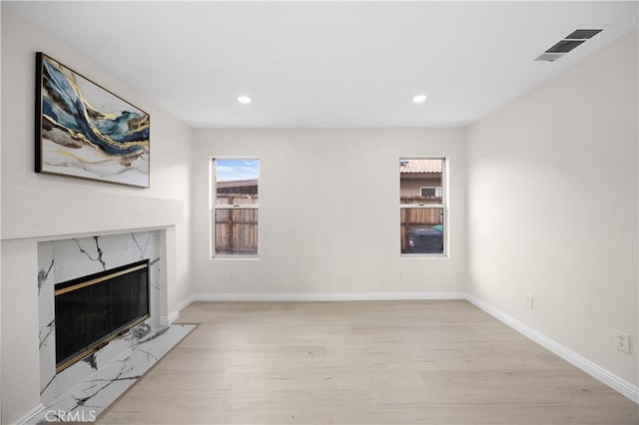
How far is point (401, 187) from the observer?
4453mm

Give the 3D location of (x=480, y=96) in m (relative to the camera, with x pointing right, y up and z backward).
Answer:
(1.70, 1.23, -3.15)

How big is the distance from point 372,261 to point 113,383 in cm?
317

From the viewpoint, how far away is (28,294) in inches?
70.9

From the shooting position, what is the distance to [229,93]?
303 cm

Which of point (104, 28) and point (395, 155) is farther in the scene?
point (395, 155)

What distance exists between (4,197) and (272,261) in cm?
299

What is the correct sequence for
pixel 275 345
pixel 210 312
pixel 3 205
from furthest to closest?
1. pixel 210 312
2. pixel 275 345
3. pixel 3 205

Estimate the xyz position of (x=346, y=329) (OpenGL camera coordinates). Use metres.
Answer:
(0.30, -1.28, -3.27)

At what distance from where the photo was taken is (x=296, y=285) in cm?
432

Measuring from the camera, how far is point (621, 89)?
2.11 metres

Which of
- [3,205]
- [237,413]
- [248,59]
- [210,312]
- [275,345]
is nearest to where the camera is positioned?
[3,205]

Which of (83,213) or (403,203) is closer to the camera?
(83,213)

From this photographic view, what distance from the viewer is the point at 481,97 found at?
3.18 metres

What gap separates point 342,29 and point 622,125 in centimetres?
208

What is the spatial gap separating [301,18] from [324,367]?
101 inches

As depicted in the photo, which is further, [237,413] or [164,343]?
[164,343]

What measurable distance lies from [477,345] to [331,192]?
8.32ft

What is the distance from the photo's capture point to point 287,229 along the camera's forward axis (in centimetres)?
432

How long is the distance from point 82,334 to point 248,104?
2.63 m

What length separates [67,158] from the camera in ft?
6.86

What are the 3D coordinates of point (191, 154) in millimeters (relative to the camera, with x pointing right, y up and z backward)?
(-1836, 836, -4277)

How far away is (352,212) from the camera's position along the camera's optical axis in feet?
14.2
